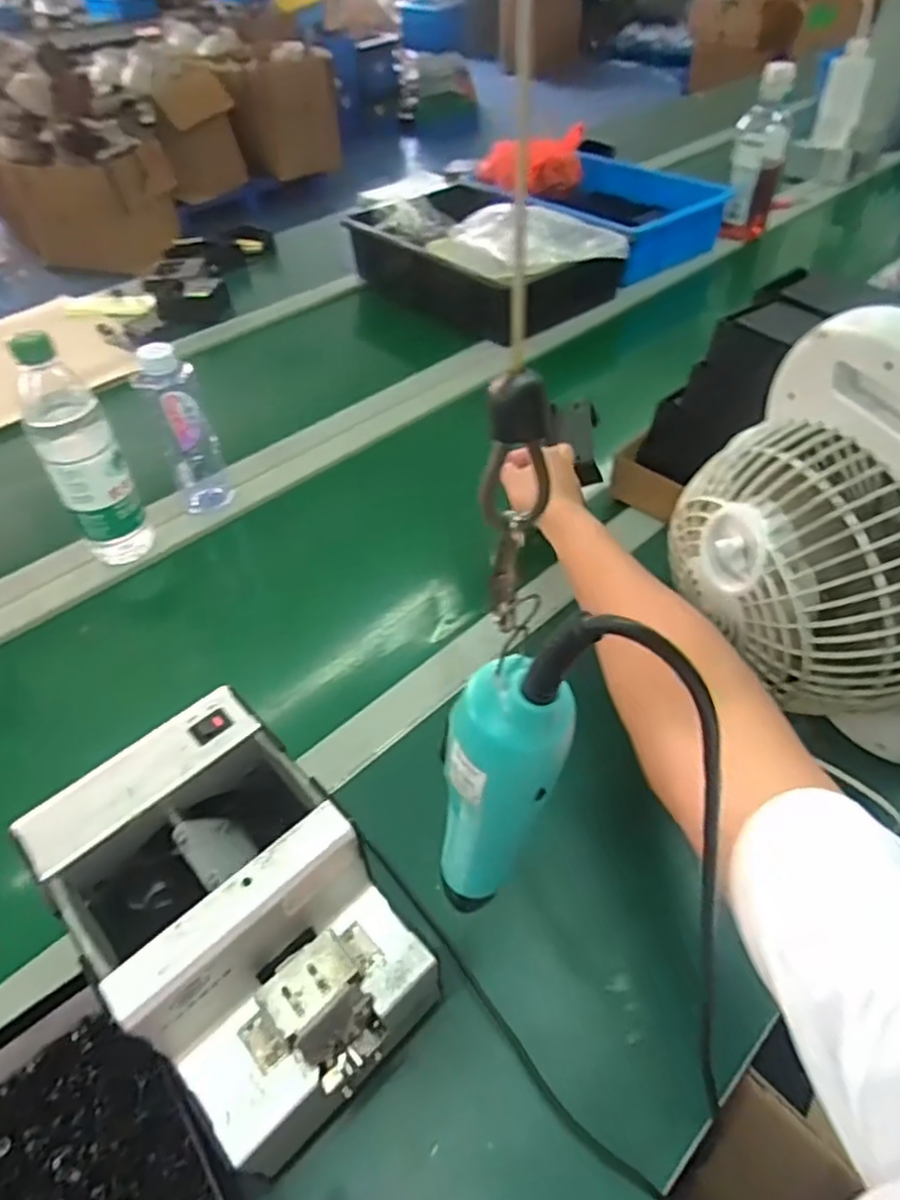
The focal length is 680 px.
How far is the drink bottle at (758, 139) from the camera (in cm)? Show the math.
Edge pixels: (775, 60), (744, 241)
Actual size: about 30.8 cm
Size in the image = sqrt((775 - 744)^2 + (241 - 60)^2) = 184 px
Depth = focal length * actual size / size in the image = 680 * 30.8 / 184 = 113.8 cm
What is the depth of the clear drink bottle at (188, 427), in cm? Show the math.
Edge pixels: (150, 342), (210, 510)
Actual size: about 18.2 cm
Size in the image = sqrt((210 - 150)^2 + (510 - 342)^2) = 178 px
Depth = focal length * actual size / size in the image = 680 * 18.2 / 178 = 69.5 cm
